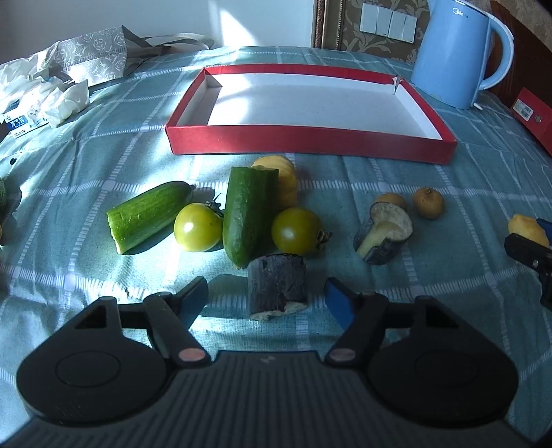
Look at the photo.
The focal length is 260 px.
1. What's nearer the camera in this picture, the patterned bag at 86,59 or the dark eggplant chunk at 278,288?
dark eggplant chunk
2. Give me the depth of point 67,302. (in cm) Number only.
14.6
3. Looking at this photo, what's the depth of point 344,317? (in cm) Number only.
10.7
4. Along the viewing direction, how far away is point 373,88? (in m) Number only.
0.349
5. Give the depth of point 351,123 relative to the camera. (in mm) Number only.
287
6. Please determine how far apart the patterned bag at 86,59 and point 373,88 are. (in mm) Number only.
570
